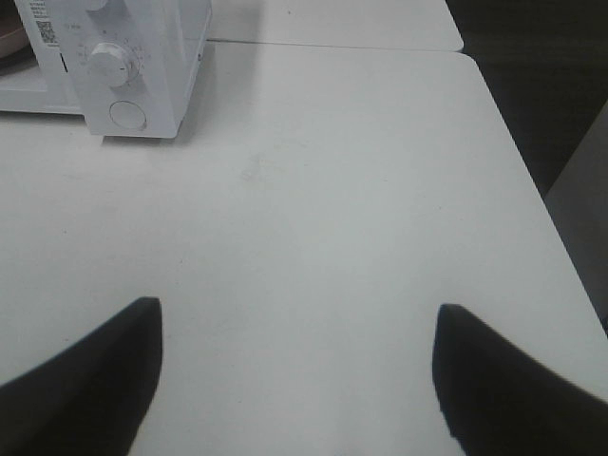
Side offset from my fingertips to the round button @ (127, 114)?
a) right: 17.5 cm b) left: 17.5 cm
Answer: b) left: 17.5 cm
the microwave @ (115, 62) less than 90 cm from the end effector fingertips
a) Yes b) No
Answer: a) Yes
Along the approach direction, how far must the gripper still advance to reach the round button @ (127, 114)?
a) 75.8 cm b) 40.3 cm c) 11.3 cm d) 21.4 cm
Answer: b) 40.3 cm
